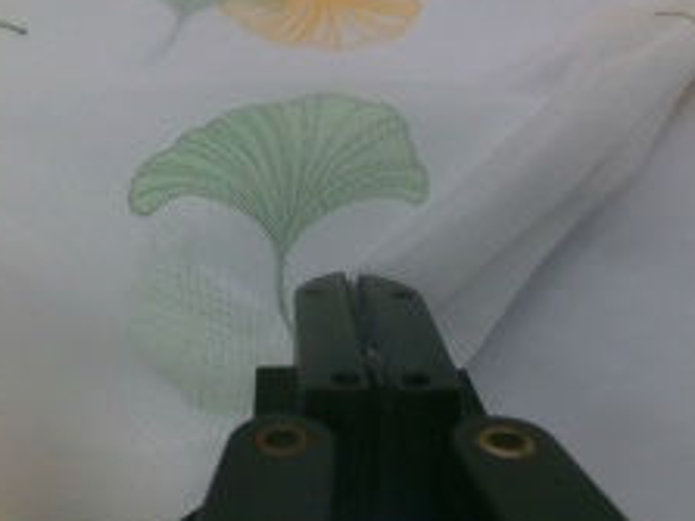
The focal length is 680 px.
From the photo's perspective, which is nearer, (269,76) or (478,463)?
(478,463)

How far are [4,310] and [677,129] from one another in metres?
0.152

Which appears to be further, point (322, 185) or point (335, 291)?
point (322, 185)

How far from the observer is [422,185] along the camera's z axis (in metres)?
0.153

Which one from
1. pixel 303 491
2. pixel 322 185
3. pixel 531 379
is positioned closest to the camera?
pixel 303 491

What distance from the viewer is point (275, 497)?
6.3cm

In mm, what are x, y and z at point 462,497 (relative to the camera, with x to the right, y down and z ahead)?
(12, 24, 68)

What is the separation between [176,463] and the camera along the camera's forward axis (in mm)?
106

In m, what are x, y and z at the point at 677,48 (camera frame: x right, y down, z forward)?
(0.080, -0.052, 0.175)

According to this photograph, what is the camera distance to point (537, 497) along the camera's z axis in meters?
0.063

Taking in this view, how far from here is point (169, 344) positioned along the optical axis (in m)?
0.127

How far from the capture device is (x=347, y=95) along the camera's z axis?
0.169m

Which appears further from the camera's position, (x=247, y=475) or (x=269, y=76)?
(x=269, y=76)

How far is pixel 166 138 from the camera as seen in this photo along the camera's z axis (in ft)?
0.534

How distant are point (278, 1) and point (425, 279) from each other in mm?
103

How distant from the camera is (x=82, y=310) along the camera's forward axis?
0.133 meters

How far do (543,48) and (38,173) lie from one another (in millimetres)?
129

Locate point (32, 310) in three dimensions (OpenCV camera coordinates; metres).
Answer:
(-0.065, 0.010, 0.133)

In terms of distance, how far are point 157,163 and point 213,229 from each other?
0.026m

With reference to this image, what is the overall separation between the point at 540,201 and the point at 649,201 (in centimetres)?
2.6

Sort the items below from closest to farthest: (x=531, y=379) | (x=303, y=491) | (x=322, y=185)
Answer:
(x=303, y=491) < (x=531, y=379) < (x=322, y=185)

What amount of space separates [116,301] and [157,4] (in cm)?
10.0

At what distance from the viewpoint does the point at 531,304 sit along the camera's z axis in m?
0.124
